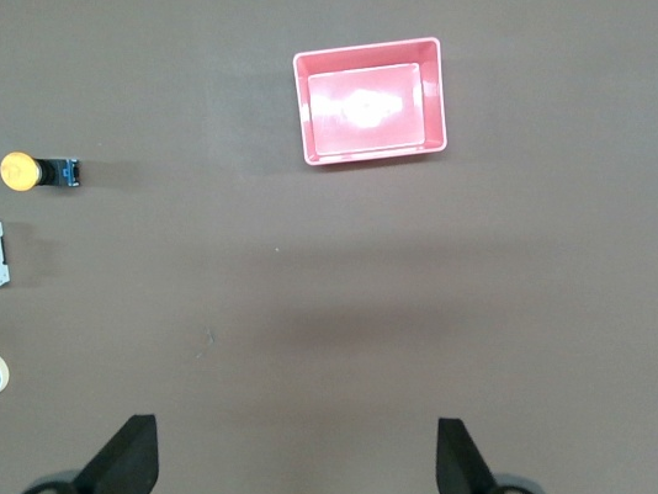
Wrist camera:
For this image, is pixel [486, 205] less than 30 inches away from the camera?

Yes

whats closer to the camera pixel [196, 493] or pixel [470, 37]

pixel [470, 37]

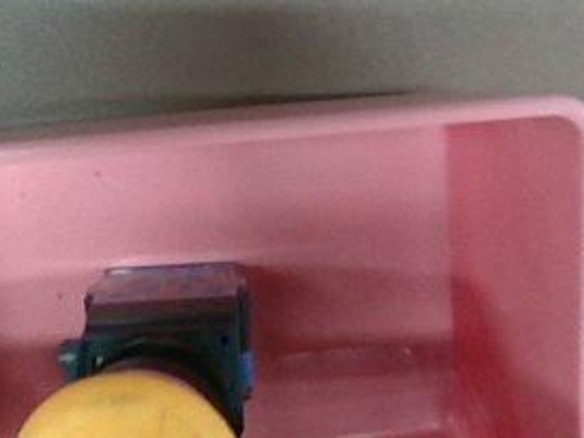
For this image, is pixel [303, 11] less than 10 inches away from the camera?

Yes

whats closer to the camera pixel [166, 174] or pixel [183, 389]

pixel [183, 389]

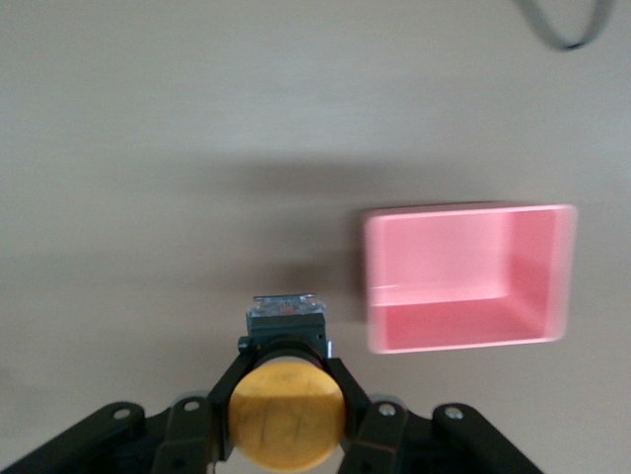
For this image, is pixel [348, 195] less than 6 inches away from the camera?

No

whats closer to the camera pixel [93, 437] or pixel [414, 165]

pixel [93, 437]

